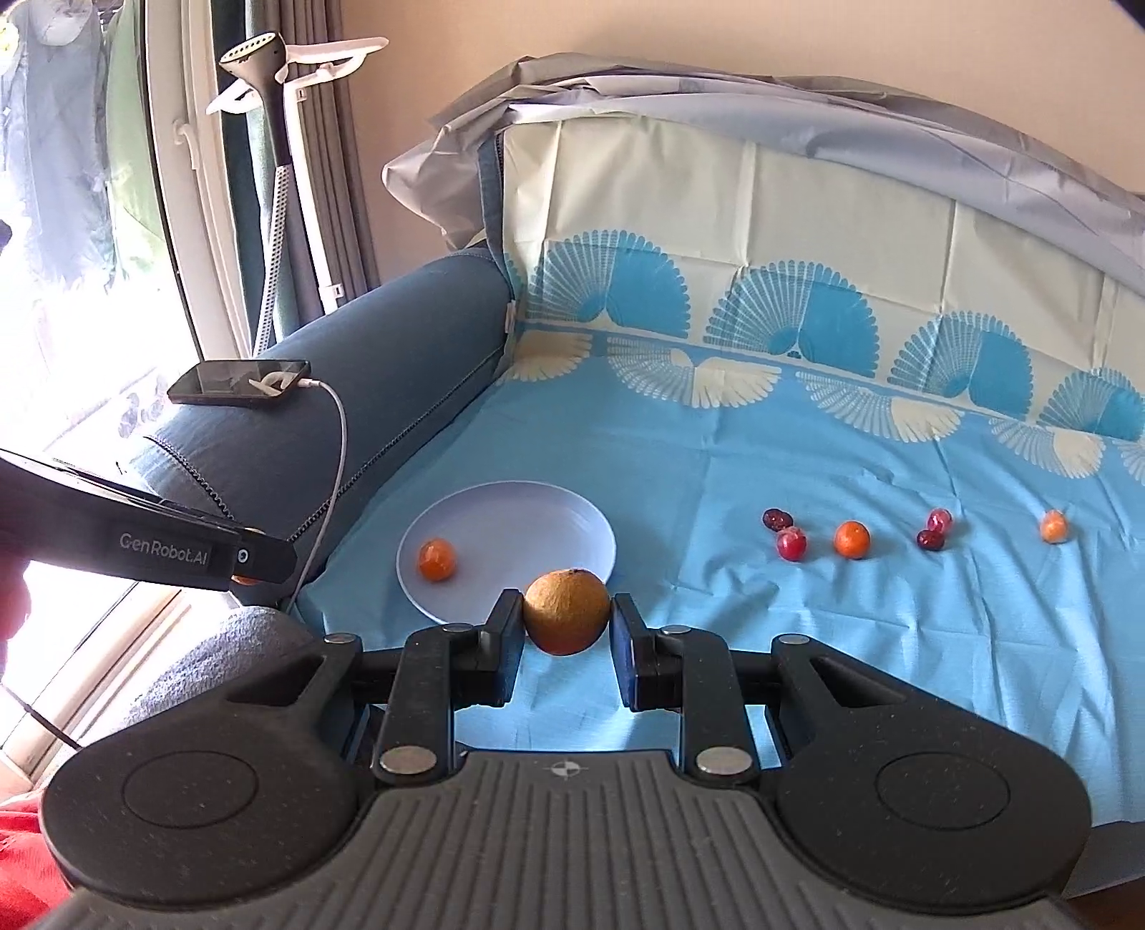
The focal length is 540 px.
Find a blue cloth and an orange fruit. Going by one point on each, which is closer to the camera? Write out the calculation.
Blue cloth: pixel (975, 608), depth ≈ 40.0 cm
Orange fruit: pixel (435, 556), depth ≈ 46.6 cm
Depths: 40.0 < 46.6
Closer: blue cloth
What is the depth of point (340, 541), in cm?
50.2
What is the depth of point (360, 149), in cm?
101.2
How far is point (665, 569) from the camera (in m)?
0.487
